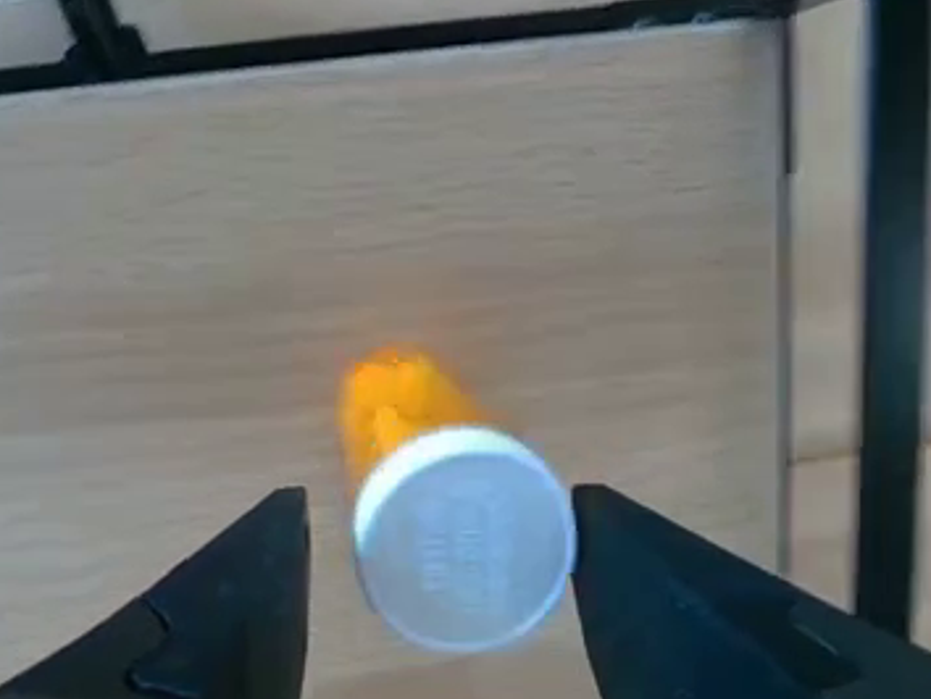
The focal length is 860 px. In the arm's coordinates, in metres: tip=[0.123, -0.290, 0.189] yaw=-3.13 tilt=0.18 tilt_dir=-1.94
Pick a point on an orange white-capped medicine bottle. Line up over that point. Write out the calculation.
Orange white-capped medicine bottle: at (464, 503)
Where the gripper would land: (456, 519)
Gap right in the image ≈ -0.001 m
Gap up in the image ≈ 0.006 m
Image right, in the arm's axes = (cos(yaw), sin(yaw)) = (cos(-3.13), sin(-3.13)) = (-1.000, -0.012)
Image up, in the arm's axes = (-sin(yaw), cos(yaw)) = (0.012, -1.000)
Move = gap right * image right + gap up * image up = -0.001 * (-1.000, -0.012) + 0.006 * (0.012, -1.000) = (0.001, -0.006) m
New position = tip + move = (0.123, -0.290) + (0.001, -0.006) = (0.124, -0.296) m
Length of the move = sqrt(0.001^2 + (-0.006)^2) = 0.006 m
Lined up before moving (within 0.02 m)? 0.006 < 0.02, so yes
